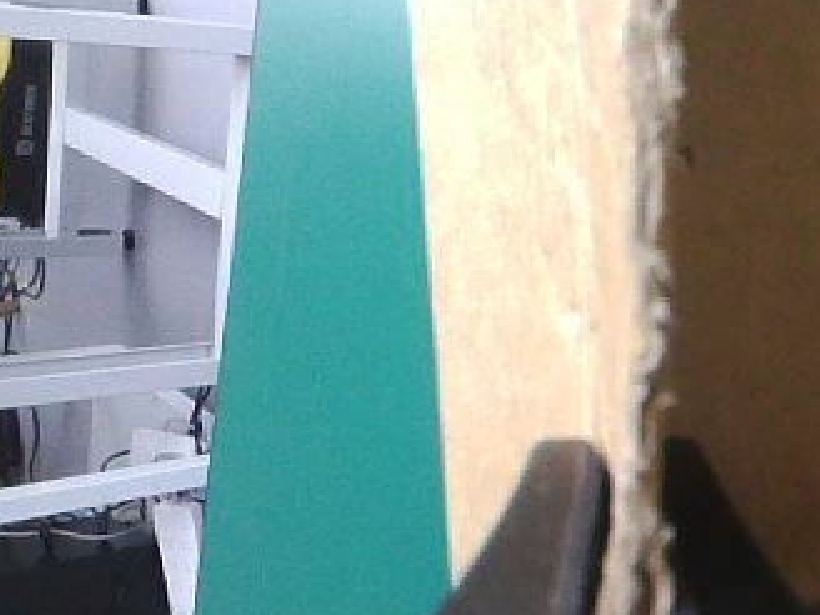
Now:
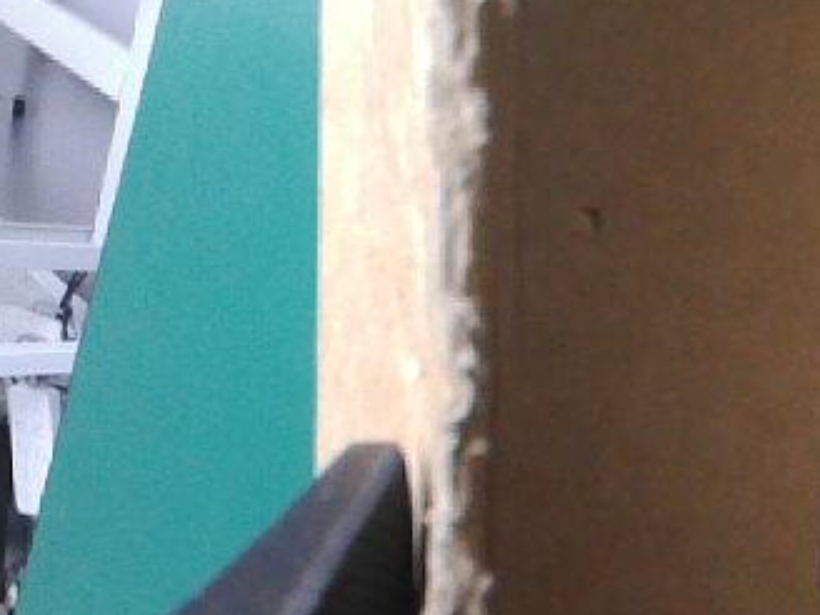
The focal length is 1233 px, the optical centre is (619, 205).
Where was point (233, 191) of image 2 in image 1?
[321, 280]
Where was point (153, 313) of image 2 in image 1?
[265, 406]
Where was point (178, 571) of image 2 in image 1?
out of view
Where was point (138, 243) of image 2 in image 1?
[244, 343]
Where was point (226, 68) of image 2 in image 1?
[300, 168]
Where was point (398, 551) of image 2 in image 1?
on the gripper
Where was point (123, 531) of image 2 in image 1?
out of view
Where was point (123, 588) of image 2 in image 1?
out of view
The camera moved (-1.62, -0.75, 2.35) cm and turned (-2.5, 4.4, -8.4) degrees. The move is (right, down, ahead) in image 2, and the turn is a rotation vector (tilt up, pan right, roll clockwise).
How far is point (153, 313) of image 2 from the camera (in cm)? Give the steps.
Match in image 1: (265, 406)
Lens distortion: small
Corrected for the turn = (265, 406) rotated by (2.5, -4.4, 8.4) degrees = (140, 294)
Shift in y = 294 − 313 = -19 px
Pixels from centre = 294 − 205 = 89 px
Depth = (focal length × move down − pixels from centre × move ahead) ÷ shift = (1233 × (-0.75) − 89 × 2.35) ÷ (-19) = (-924.75 − 209.15) ÷ (-19) = -1133.9 ÷ (-19) = 59.7 cm
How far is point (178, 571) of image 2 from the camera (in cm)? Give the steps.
Match in image 1: out of view, so can't triangulate
Depth by eye ≈ 55.9 cm
